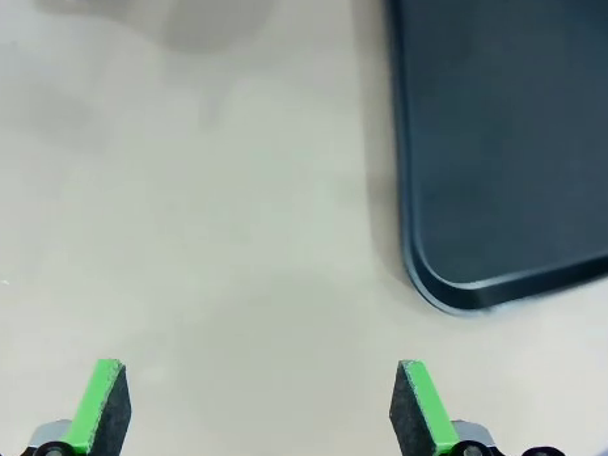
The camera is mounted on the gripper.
Give me the range from the camera to point (232, 205).

246 mm

Tell me how far into the scene point (602, 84) sits, measured from the camera.

278 mm

Point (70, 110) or point (329, 157), which one's closer?

point (70, 110)

Not the pixel distance, the real one: how far is point (329, 157) from point (70, 110)?

138 mm

Which one's nearer, point (557, 413) or point (167, 106)?

point (167, 106)

Quick one: depth of point (541, 38)?

258 mm

How far is point (232, 205) away from point (541, 38)?

218 mm

